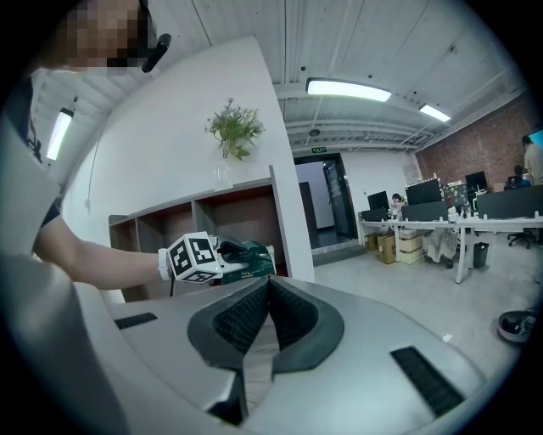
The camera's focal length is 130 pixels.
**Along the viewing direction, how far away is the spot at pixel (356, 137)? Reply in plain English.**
About 2.65 meters.

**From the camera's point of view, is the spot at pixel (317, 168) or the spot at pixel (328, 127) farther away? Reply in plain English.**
My answer is the spot at pixel (317, 168).

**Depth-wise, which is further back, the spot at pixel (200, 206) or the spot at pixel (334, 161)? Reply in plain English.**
The spot at pixel (334, 161) is farther.

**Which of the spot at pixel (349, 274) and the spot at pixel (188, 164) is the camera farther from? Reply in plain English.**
The spot at pixel (349, 274) is the farther one.

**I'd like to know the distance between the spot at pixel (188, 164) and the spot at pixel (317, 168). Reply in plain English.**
About 3.73 meters.

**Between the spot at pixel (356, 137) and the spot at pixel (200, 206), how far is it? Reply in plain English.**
Estimated: 3.81 meters.

